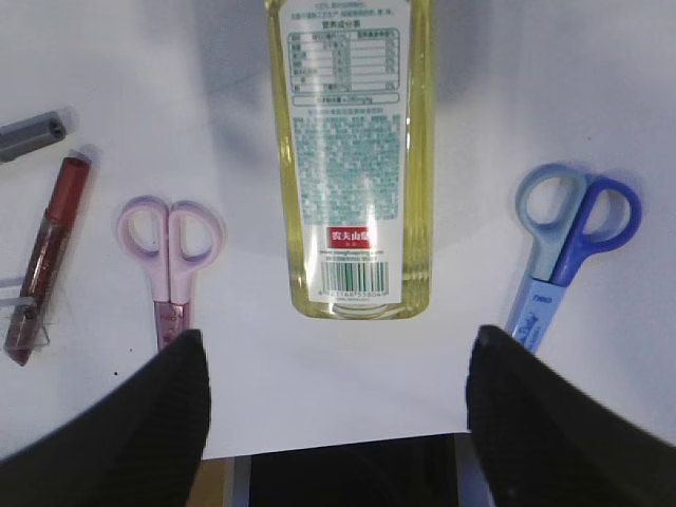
How much further from the lens than the point at column 141, row 374 is the point at column 456, row 137?
Close to 6 in.
Work out whether the point at column 601, row 88 or the point at column 579, row 323 is the more distant one.
I'd go with the point at column 579, row 323.
The point at column 155, row 404 is how far from the camera?
The depth is 3 in.
Estimate the distance from the camera to the point at column 58, row 70.
The point at column 58, row 70 sits about 10 in away.
